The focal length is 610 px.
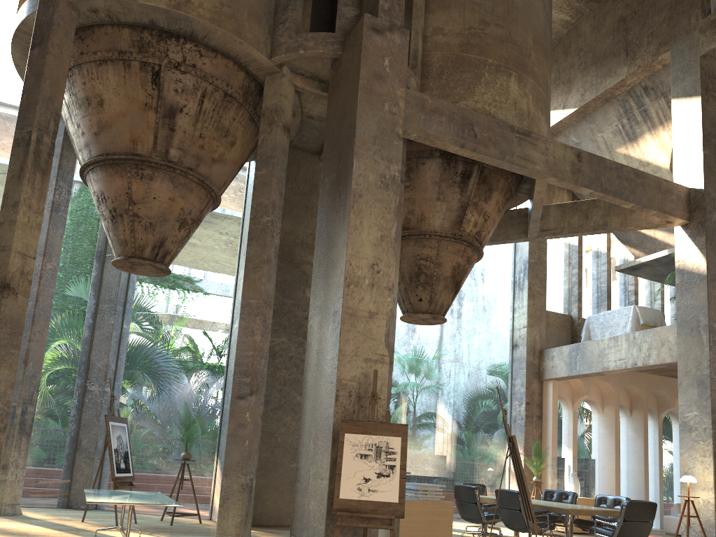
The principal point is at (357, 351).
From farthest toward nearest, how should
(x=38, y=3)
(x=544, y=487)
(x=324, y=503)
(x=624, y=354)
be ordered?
(x=544, y=487) → (x=624, y=354) → (x=38, y=3) → (x=324, y=503)

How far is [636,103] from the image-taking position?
13.2m

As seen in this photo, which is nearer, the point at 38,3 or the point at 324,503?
the point at 324,503

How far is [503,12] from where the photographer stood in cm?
973

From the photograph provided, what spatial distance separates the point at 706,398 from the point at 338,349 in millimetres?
6891

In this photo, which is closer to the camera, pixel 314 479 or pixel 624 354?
pixel 314 479

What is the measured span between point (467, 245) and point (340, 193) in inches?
143

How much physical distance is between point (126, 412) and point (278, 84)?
115ft

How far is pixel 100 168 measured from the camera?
834cm

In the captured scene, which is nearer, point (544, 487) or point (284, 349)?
point (284, 349)

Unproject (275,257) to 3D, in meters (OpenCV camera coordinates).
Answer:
(-1.11, -1.26, 8.22)

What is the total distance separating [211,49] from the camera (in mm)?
8086

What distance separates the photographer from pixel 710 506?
9800mm

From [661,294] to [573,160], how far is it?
827cm

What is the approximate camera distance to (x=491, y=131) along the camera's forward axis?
920 centimetres

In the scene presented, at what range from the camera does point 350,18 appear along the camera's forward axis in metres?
8.12

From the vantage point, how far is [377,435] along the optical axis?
247 inches

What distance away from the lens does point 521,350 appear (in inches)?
574

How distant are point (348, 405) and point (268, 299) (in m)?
2.17

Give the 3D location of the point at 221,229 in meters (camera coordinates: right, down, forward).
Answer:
(-10.67, -9.52, 47.98)

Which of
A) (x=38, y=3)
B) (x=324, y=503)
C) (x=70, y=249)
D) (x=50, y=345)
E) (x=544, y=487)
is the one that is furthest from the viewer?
(x=70, y=249)

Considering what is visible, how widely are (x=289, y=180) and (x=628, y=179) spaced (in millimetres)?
5746

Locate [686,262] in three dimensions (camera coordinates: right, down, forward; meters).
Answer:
(5.78, -1.57, 10.81)
